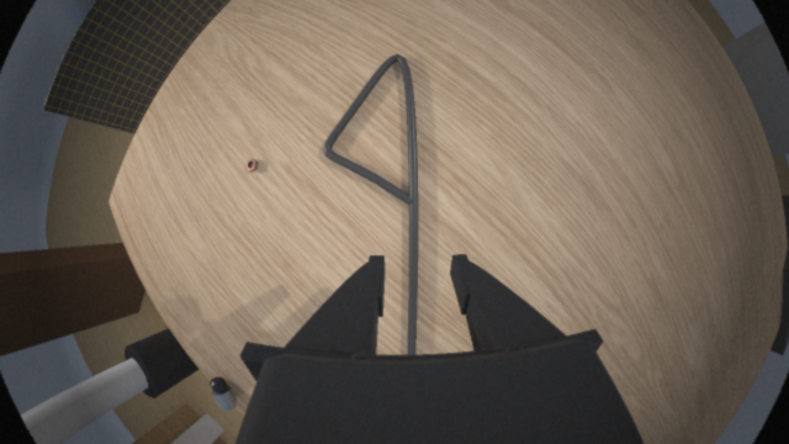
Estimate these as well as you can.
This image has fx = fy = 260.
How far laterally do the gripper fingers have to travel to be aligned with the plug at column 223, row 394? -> The left-right offset of the plug at column 223, row 394 with respect to the end effector is 18.5 cm to the left.
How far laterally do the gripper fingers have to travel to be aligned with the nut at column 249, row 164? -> The left-right offset of the nut at column 249, row 164 with respect to the end effector is 13.2 cm to the left.
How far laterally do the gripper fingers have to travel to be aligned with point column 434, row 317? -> The left-right offset of point column 434, row 317 with respect to the end effector is 2.0 cm to the right.
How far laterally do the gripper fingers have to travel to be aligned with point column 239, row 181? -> The left-right offset of point column 239, row 181 with respect to the end effector is 14.4 cm to the left.
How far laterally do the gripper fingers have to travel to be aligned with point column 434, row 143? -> The left-right offset of point column 434, row 143 with respect to the end effector is 1.9 cm to the right.
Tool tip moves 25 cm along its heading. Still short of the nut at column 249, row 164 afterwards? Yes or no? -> no
